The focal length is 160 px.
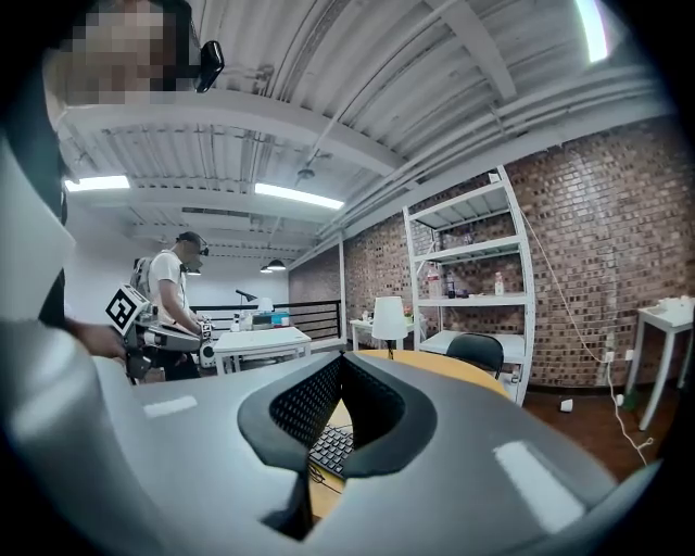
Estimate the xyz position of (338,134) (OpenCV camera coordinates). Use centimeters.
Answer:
(-6.6, -142.6, 139.8)

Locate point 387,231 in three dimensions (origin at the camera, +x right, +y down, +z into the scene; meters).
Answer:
(0.720, -0.681, 2.684)

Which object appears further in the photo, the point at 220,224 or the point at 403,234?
the point at 220,224

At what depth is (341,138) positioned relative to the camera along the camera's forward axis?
1413 millimetres

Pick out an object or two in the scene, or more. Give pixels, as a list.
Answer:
- keyboard (331, 446)

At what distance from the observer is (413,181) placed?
203.1 cm

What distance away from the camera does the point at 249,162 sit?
1865mm

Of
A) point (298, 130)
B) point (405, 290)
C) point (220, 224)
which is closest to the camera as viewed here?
point (298, 130)

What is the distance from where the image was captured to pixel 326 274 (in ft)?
14.84

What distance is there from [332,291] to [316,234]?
4.968 ft

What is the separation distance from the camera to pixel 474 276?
5.045 feet

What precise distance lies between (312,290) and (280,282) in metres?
1.61

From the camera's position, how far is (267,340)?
133.7 centimetres

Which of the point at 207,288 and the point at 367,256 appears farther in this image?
the point at 207,288

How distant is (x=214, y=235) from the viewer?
144.74 inches

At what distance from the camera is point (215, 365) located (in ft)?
6.55

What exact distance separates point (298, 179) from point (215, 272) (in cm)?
519.6

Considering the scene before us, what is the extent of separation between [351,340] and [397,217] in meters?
2.68
